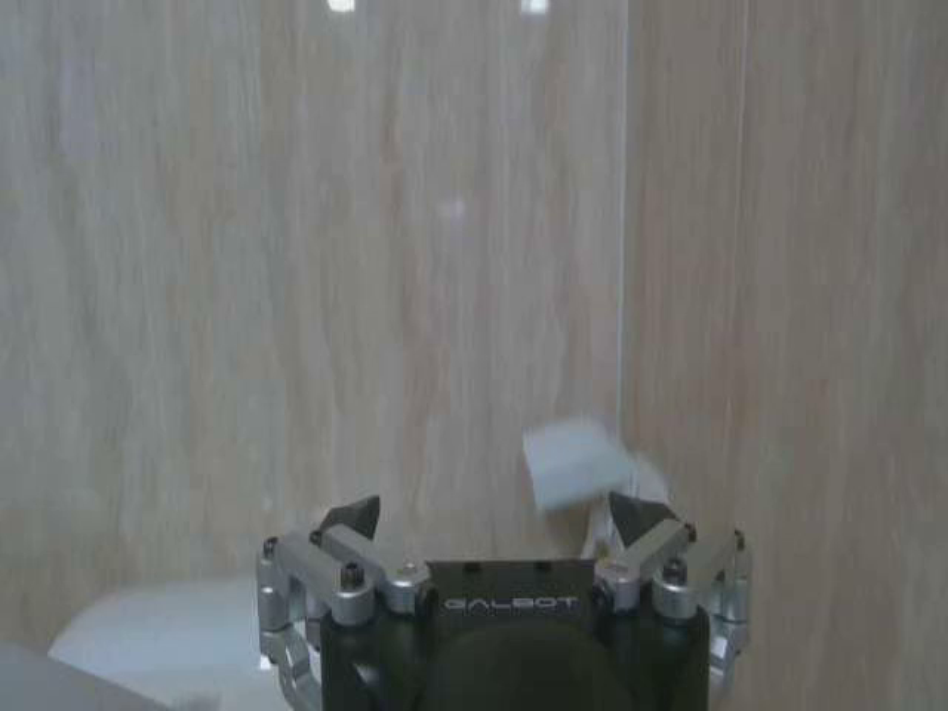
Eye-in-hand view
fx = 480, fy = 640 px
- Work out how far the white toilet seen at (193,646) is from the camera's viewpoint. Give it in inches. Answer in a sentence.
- The distance between the lens and the white toilet seen at (193,646) is 19.4 inches.
